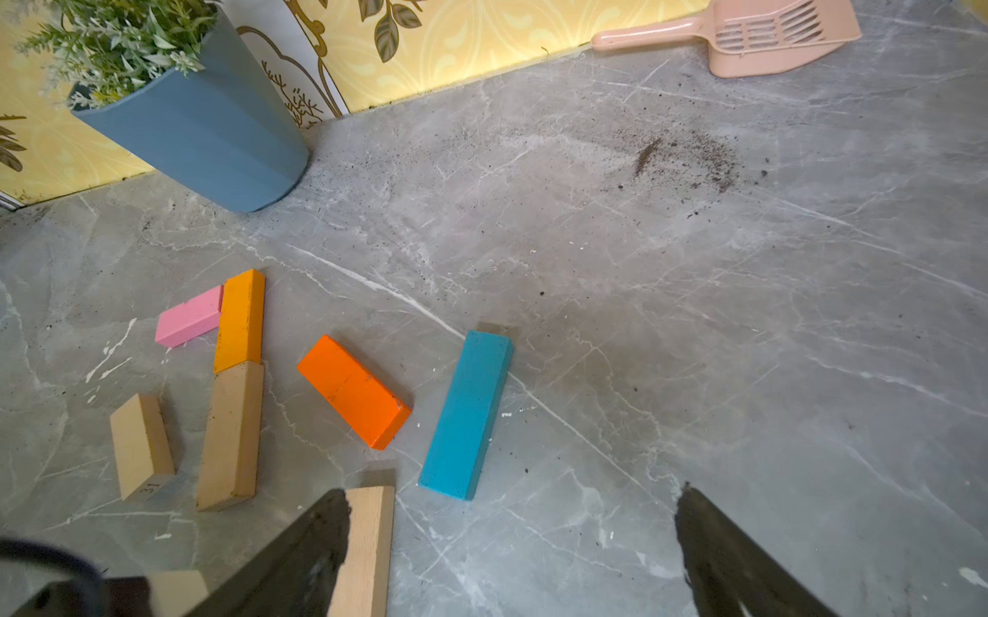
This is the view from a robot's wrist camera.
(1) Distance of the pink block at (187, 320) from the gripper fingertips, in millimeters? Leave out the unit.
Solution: 339
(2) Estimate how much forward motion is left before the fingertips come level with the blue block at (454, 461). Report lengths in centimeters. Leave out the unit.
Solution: 7.6
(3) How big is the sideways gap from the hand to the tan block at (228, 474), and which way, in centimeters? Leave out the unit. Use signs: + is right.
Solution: -17.9
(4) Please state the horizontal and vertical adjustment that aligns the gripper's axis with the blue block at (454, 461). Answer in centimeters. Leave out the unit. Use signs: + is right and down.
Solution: -3.0, 6.9
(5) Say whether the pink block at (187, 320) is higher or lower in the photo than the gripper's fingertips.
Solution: higher
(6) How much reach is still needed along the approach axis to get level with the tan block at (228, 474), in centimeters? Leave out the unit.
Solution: 9.1
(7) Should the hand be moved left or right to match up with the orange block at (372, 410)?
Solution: left
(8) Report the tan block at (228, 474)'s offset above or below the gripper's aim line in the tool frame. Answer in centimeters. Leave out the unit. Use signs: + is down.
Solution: 9.8
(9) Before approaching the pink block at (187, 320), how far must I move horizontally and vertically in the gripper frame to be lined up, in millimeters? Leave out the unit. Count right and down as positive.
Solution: -273, 50
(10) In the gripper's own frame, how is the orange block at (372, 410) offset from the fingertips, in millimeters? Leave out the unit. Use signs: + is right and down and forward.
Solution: -86, 64, 108
